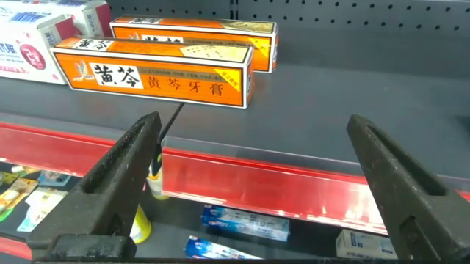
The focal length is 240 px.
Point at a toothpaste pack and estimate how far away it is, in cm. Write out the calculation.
Position in the image: (242, 222)
Endpoints: (202, 214), (289, 231)
Size in pixels = √((289 − 202)² + (231 − 214)²) = 89 px
Actual size ≈ 20.1 cm
Distance from the camera = focal length × actual size ÷ size in pixels = 240 × 20.1 ÷ 89 = 54.2 cm
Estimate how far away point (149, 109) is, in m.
0.238
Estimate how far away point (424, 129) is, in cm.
21.3
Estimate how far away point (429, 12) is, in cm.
34.6
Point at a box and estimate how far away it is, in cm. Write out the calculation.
Position in the image: (175, 72)
Endpoints: (150, 97), (154, 42)
Size in pixels = √((154 − 150)² + (97 − 42)²) = 55 px
Actual size ≈ 5.4 cm
Distance from the camera = focal length × actual size ÷ size in pixels = 240 × 5.4 ÷ 55 = 23.6 cm
